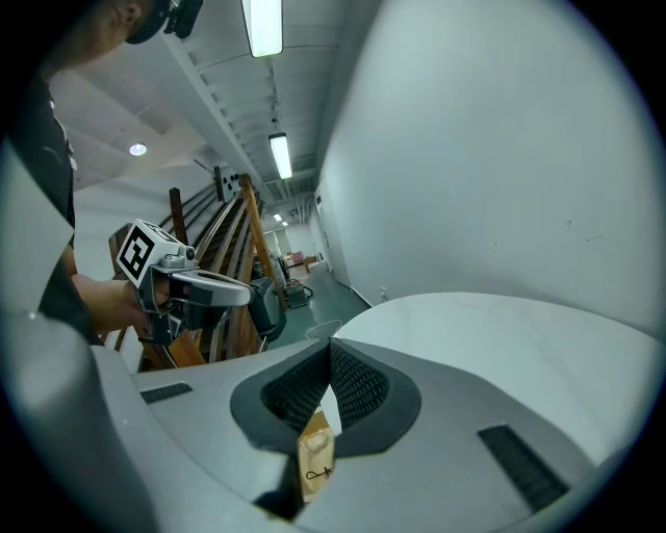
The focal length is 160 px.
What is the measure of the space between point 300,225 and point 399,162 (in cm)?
397.3

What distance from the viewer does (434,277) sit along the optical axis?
75.4 cm

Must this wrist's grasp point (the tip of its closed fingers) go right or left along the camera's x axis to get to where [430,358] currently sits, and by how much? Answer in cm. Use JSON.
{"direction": "right", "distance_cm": 21.9}

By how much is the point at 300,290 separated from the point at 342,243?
1.109 meters

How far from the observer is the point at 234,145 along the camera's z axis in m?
1.457

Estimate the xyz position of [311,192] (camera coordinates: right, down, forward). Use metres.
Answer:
(-0.518, -1.829, 3.845)

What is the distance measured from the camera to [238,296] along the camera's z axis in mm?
182

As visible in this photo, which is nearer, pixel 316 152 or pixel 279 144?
pixel 279 144

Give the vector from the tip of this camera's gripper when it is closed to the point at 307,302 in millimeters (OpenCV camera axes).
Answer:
(-436, 682, 2698)

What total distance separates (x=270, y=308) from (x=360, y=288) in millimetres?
1278

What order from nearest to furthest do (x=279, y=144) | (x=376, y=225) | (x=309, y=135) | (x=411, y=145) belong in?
(x=411, y=145), (x=376, y=225), (x=279, y=144), (x=309, y=135)

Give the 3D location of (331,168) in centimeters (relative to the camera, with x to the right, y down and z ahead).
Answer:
(-0.3, -131.5, 198.9)

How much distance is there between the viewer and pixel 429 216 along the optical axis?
0.682m

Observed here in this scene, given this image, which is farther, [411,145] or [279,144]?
[279,144]

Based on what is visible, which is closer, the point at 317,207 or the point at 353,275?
the point at 353,275

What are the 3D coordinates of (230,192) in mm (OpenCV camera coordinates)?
(-3447, -2402, 4537)

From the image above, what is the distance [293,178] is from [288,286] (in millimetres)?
2262

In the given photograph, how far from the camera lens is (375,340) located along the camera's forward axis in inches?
15.22

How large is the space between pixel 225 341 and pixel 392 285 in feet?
4.853

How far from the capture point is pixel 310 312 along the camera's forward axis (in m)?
2.376

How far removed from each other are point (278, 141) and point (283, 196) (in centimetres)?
250.8

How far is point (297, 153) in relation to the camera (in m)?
2.445

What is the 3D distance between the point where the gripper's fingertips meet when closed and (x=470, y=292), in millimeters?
738

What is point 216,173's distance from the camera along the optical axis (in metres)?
3.876

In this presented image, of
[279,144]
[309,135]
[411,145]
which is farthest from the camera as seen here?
[309,135]

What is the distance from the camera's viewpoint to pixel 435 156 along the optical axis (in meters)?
0.518

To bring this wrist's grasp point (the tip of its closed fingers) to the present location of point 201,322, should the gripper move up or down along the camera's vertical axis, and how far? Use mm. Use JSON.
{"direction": "down", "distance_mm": 33}
